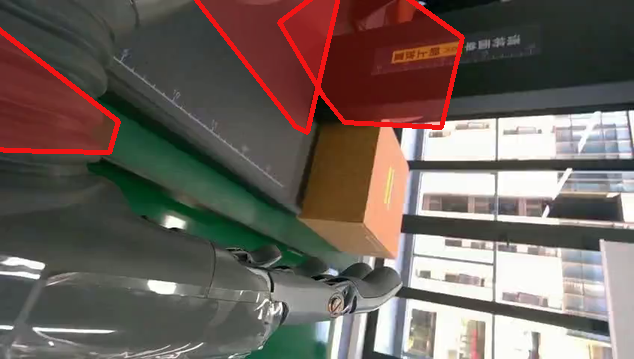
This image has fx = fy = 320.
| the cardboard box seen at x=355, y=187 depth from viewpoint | 48.6 cm. |
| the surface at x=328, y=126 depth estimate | 52.9 cm. |
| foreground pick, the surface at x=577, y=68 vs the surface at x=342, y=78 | The surface at x=577, y=68. |
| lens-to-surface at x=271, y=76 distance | 40.9 cm. |
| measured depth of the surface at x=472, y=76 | 40.1 cm. |
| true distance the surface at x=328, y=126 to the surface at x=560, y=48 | 31.3 cm. |
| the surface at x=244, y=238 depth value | 44.8 cm. |
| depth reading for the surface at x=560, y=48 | 36.5 cm. |
